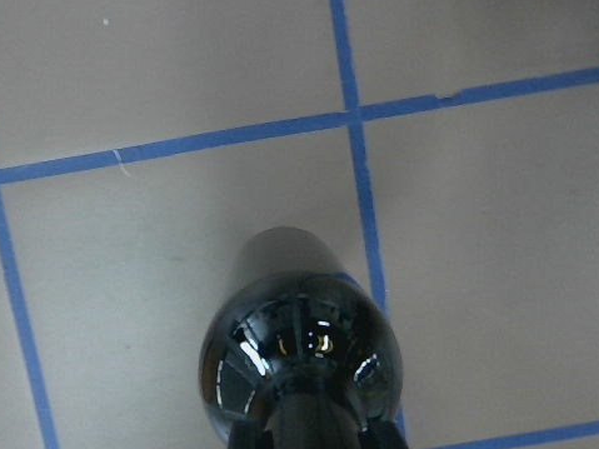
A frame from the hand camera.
Of the point at (205, 343) and the point at (343, 178), the one nearer the lens is the point at (205, 343).
Looking at the point at (312, 410) and the point at (538, 30), the camera sits closer to the point at (312, 410).
The point at (118, 160) sits 0.374m from the camera.
The distance between the lens and the point at (278, 228) is 0.381m.
The depth of the point at (71, 247) is 0.378m.
